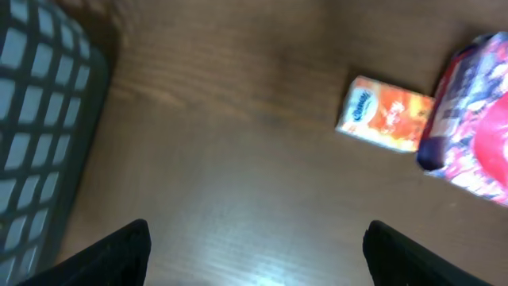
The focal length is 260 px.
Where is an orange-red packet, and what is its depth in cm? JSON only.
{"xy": [386, 110], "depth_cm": 23.8}
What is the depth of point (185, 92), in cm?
28.7
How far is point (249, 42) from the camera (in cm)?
28.3
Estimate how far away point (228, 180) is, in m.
0.279
